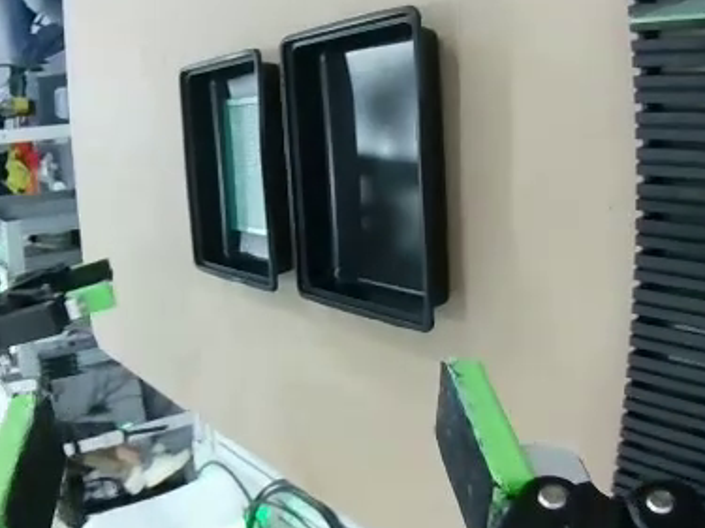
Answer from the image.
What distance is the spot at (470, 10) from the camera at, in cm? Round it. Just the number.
37

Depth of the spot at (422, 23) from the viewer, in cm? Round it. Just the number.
40

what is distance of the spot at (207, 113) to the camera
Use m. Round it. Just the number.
0.60

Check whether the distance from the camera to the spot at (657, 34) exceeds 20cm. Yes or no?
Yes.

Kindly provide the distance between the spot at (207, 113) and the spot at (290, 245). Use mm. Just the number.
164

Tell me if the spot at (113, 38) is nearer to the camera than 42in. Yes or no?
Yes.

